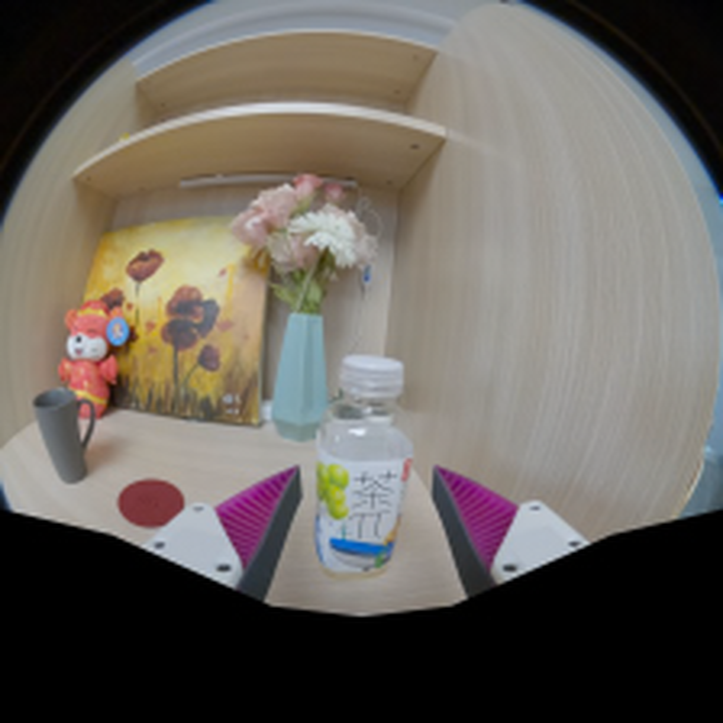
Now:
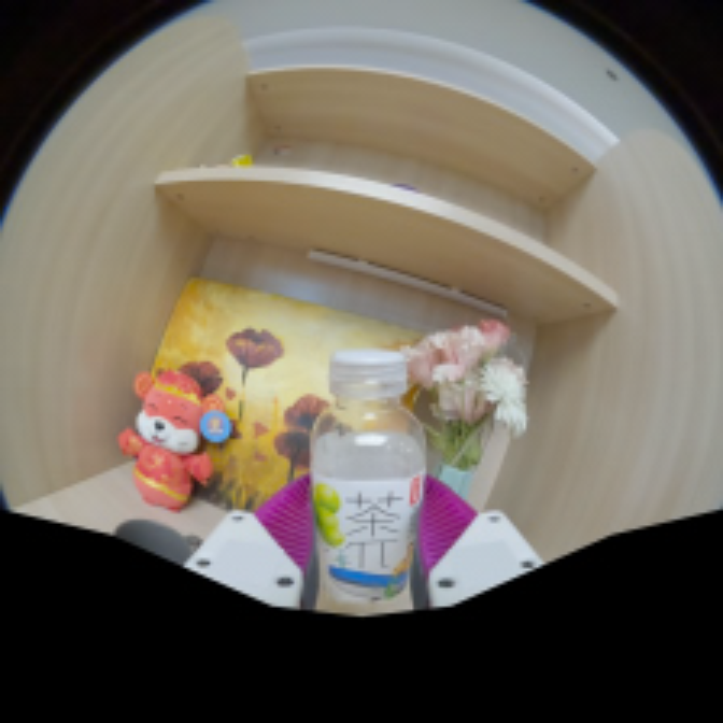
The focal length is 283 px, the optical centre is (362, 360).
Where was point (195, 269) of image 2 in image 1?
[105, 228]
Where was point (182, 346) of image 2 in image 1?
[98, 285]
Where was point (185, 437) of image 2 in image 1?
[96, 344]
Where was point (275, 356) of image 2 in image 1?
[158, 265]
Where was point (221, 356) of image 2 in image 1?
[122, 281]
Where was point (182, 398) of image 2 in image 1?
[93, 315]
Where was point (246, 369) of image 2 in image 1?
[139, 283]
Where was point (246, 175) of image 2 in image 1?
[122, 145]
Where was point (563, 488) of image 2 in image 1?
[427, 322]
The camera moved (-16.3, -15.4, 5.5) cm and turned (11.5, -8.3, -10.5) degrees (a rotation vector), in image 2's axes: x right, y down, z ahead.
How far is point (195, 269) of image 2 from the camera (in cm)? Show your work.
In image 1: (105, 228)
Lens distortion: too large to triangulate
Estimated depth ≈ 50.7 cm
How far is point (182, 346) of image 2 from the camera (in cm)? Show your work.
In image 1: (98, 285)
Lens distortion: too large to triangulate
Estimated depth ≈ 46.1 cm
